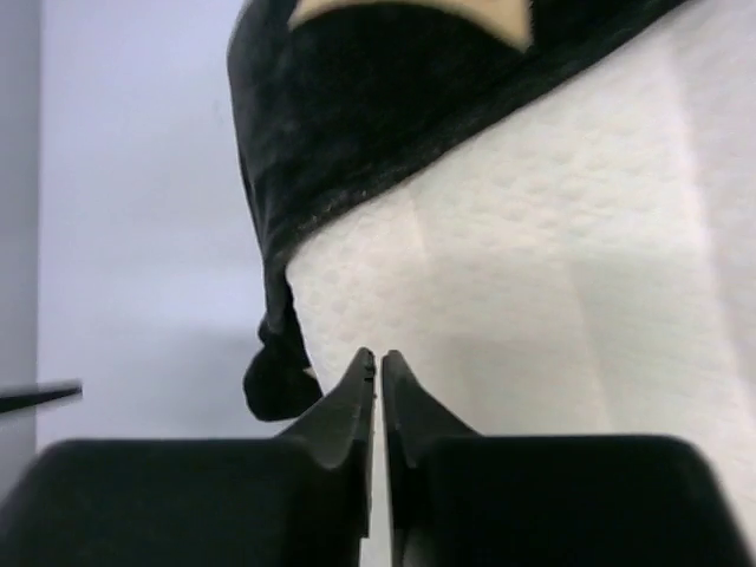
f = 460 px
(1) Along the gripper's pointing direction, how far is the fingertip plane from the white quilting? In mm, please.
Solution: around 50 millimeters
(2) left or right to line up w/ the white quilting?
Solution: right
